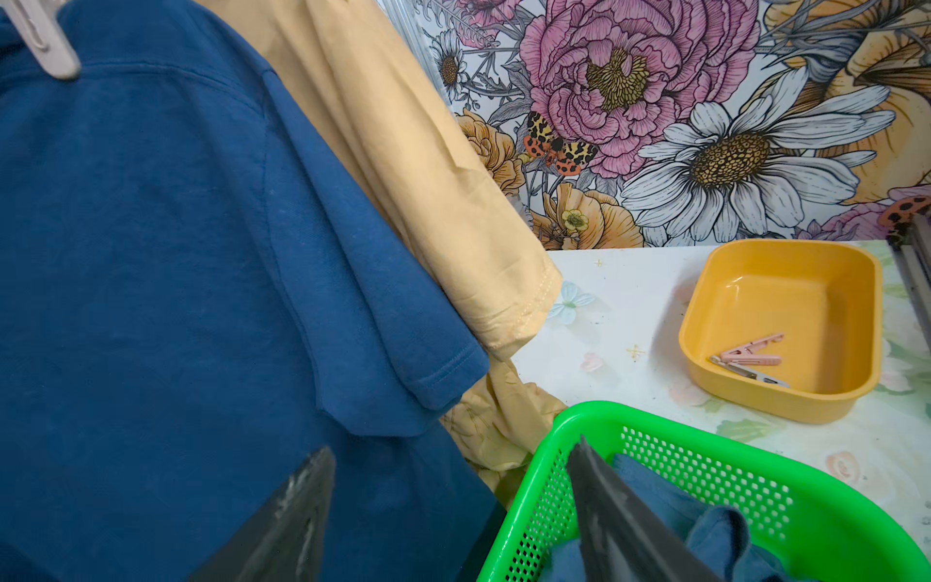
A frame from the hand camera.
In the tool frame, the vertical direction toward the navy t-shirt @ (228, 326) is down.
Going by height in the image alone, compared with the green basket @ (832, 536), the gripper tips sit higher.
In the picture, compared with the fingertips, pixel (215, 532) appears lower.
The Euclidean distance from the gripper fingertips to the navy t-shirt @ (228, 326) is 20.1 centimeters.
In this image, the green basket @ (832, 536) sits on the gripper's right.
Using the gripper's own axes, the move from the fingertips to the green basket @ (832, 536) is 29.3 centimeters to the right, 19.3 centimeters down and 8.0 centimeters forward.
